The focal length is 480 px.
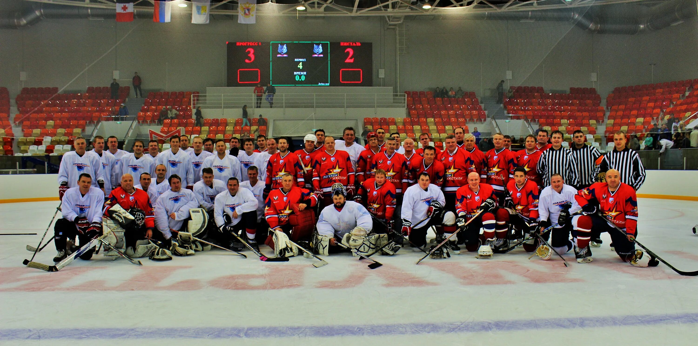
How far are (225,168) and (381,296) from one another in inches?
137

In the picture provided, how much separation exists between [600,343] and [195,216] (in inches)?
158

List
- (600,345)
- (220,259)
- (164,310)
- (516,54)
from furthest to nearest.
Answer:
(516,54), (220,259), (164,310), (600,345)

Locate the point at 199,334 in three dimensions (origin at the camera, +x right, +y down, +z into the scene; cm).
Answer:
(-81, 87, 258)

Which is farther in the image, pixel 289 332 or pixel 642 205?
pixel 642 205

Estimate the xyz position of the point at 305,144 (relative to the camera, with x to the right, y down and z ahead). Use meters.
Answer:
(-0.52, -0.33, 5.67)

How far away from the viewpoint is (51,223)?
4.38 meters

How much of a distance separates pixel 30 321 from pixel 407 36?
13557 millimetres

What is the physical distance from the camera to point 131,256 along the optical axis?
15.4ft

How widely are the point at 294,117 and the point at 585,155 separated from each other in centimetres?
769

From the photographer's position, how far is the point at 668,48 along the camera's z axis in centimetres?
1092

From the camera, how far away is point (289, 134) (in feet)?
35.6

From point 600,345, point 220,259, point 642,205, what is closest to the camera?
point 600,345

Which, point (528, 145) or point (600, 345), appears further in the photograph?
point (528, 145)

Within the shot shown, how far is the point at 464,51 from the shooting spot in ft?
41.6

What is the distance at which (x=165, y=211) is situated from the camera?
16.6 ft

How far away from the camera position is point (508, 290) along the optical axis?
340 cm

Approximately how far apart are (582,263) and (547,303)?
1.46m

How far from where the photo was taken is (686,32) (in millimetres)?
10297

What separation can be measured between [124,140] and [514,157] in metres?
6.10

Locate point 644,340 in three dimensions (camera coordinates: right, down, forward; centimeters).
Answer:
(152, 86, 245)

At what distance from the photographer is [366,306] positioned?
3049 mm
